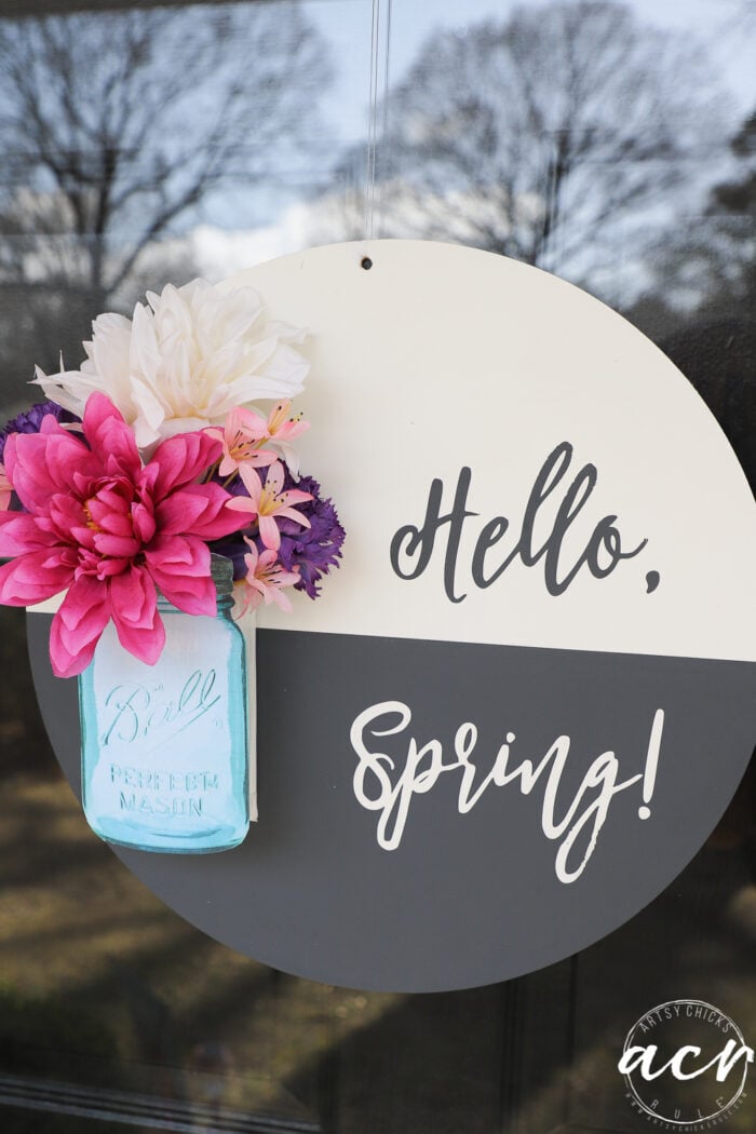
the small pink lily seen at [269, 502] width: 5 centimeters
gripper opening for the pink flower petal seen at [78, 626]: 3 centimeters
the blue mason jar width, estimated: 10 centimeters
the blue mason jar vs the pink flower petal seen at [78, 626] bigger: the blue mason jar
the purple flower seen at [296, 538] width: 8 centimeters
